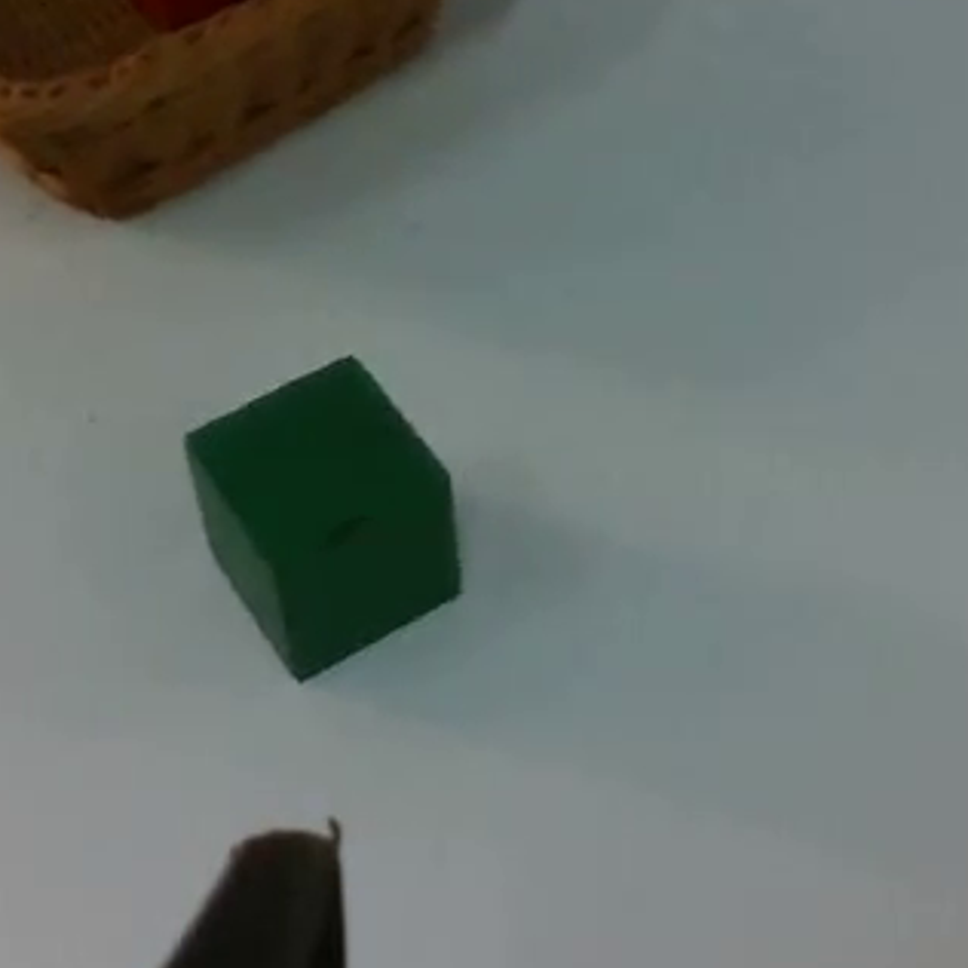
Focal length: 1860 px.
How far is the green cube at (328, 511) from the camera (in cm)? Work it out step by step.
Physical size ≈ 6.7 cm
Opposite edges: (270, 394), (389, 632)
Size in pixels = √((389 − 270)² + (632 − 394)²) = 266 px
Depth = focal length × physical size ÷ size in pixels = 1860 × 6.7 ÷ 266 = 46.8 cm
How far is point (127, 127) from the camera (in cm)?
53.7
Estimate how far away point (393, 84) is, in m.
0.610
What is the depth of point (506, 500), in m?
0.495
